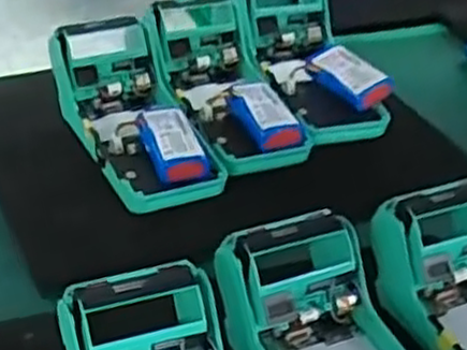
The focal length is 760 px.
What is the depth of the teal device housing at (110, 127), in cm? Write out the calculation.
Edges: (76, 23), (178, 206)
Physical size ≈ 15.0 cm
Size in pixels = √((178 - 76)² + (206 - 23)²) = 210 px
Distance = focal length · physical size / size in pixels = 760 · 15.0 / 210 = 54.3 cm
